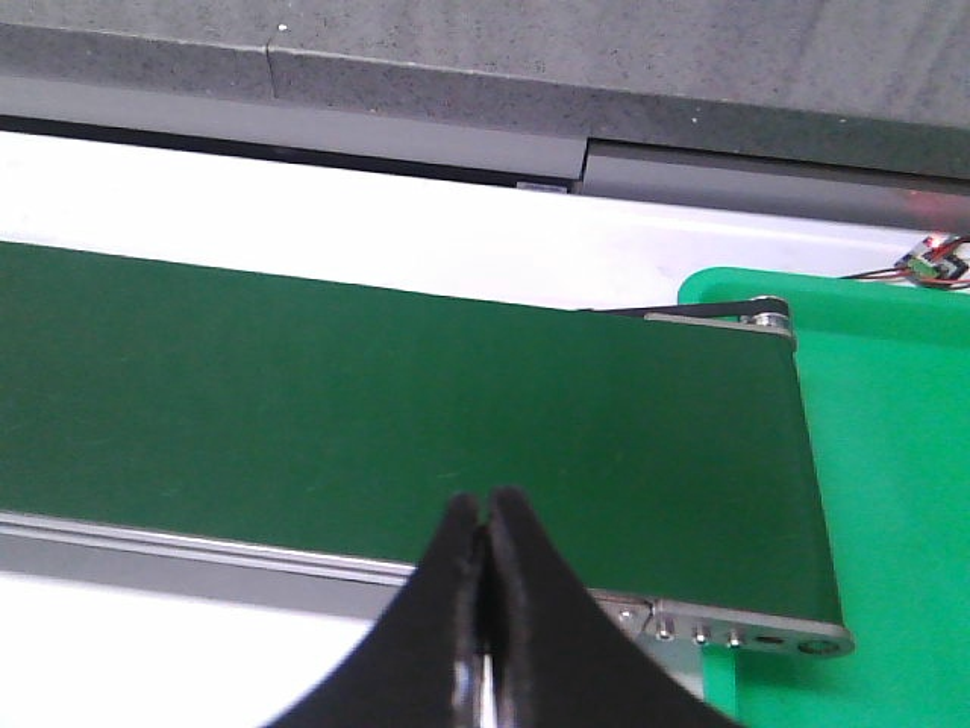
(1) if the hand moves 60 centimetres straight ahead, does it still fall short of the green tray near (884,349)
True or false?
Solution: false
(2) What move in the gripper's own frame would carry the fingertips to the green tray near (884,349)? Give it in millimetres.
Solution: right by 252 / down by 99 / forward by 353
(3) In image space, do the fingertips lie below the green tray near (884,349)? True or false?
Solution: true
